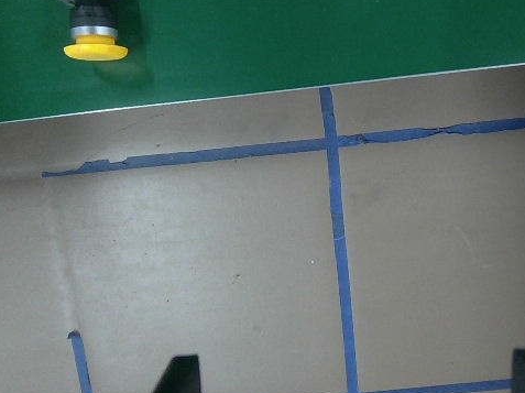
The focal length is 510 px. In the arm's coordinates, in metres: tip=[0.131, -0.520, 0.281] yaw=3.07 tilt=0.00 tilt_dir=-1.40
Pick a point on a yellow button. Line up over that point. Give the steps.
Yellow button: pixel (93, 13)
Going straight down, the gripper lands at: (329, 209)
Gap right in the picture ≈ -0.155 m
Gap up in the picture ≈ 0.150 m
Picture right, in the arm's axes = (cos(yaw), sin(yaw)) = (cos(3.07), sin(3.07)) = (-0.997, 0.072)
Picture up, in the arm's axes = (-sin(yaw), cos(yaw)) = (-0.072, -0.997)
Move = gap right × picture right + gap up × picture up = -0.155 × (-0.997, 0.072) + 0.150 × (-0.072, -0.997) = (0.144, -0.161) m
Goal = tip + move = (0.131, -0.520) + (0.144, -0.161) = (0.275, -0.681) m
Length of the move = √(0.144² + (-0.161)²) = 0.216 m
Lined up to begin with (within 0.02 m)? 0.216 ≥ 0.02, so no
